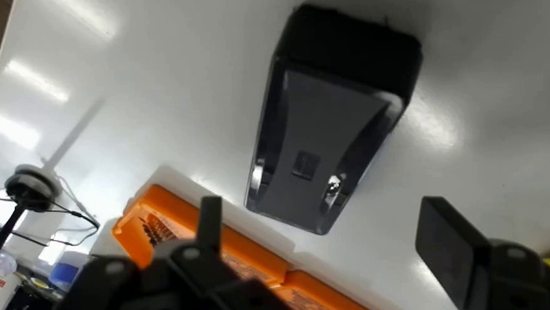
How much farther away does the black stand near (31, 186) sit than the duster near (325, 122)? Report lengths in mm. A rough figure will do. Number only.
238
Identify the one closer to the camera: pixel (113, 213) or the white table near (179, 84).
white table near (179, 84)
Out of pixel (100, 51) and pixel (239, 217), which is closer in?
pixel (100, 51)
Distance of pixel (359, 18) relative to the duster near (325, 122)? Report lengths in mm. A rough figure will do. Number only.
38
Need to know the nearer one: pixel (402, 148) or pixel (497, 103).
pixel (497, 103)
